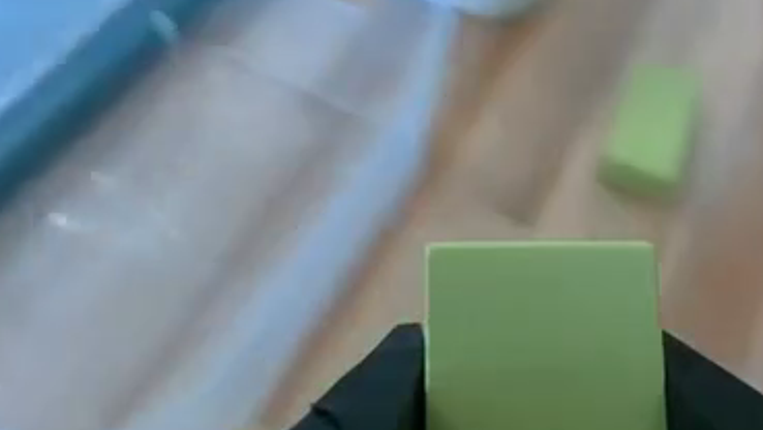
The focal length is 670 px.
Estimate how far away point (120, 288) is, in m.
0.23
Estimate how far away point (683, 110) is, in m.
0.28
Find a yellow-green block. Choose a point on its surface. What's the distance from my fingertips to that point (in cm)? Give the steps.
Where the fingertips would meet: at (529, 360), depth ~ 11.0 cm
Yellow-green block: at (542, 323), depth ~ 8.5 cm
Forward = object depth - fingertip depth = 8.5 - 11.0 = -2.5 cm
Right of the fingertips ~ -0.1 cm
Down from the fingertips ~ -0.9 cm
Straight-line distance = sqrt(forward**2 + right**2 + down**2) = sqrt((-2.5)**2 + (-0.1)**2 + (-0.9)**2) = 2.7 cm
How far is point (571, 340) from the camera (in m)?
0.08
